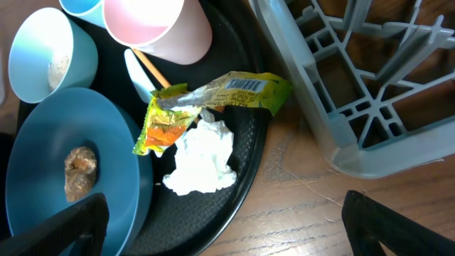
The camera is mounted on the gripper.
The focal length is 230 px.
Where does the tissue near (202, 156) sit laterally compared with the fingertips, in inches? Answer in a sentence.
The horizontal offset in the image from the tool tip to the tissue near (202, 156) is 0.8 inches to the left.
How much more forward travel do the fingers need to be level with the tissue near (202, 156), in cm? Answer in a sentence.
The remaining forward travel before the fingers are even with the tissue near (202, 156) is 10.8 centimetres.
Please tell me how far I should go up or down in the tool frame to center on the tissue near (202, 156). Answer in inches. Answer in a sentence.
The gripper's vertical error to the tissue near (202, 156), expressed in its own frame, is 1.6 inches down.
